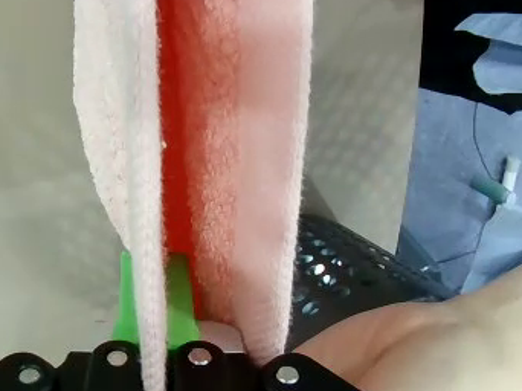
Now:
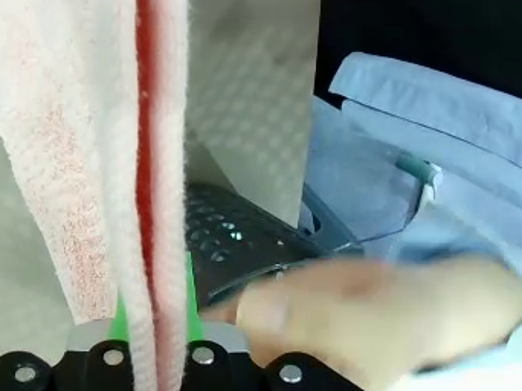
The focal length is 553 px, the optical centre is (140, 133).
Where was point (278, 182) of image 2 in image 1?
[380, 211]
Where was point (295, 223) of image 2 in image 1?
[393, 250]
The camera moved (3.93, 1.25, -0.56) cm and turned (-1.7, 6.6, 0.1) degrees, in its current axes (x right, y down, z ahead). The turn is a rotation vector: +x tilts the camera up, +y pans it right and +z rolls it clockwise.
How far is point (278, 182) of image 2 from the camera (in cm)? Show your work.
Match in image 1: (380, 211)
Lens distortion: too large to triangulate
Depth ≈ 57.2 cm
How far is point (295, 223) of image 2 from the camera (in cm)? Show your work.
Match in image 1: (393, 250)
Lens distortion: too large to triangulate
Depth ≈ 59.4 cm
